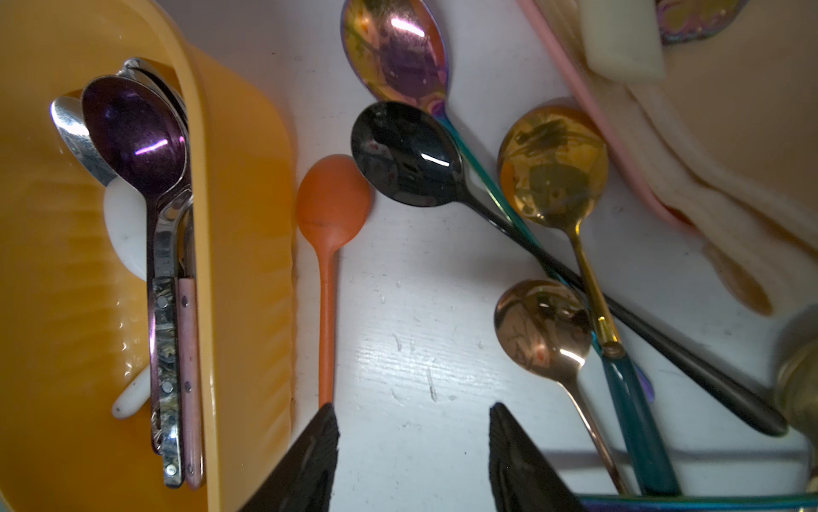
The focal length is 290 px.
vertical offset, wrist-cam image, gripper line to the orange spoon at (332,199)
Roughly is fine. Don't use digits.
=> Five centimetres up
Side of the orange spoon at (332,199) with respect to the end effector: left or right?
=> Left
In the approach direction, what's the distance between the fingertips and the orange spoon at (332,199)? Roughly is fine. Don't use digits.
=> Seven centimetres
